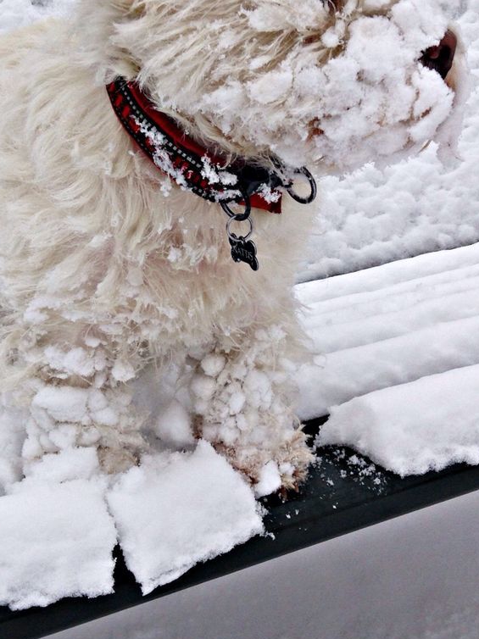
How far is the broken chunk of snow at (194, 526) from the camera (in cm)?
51.6
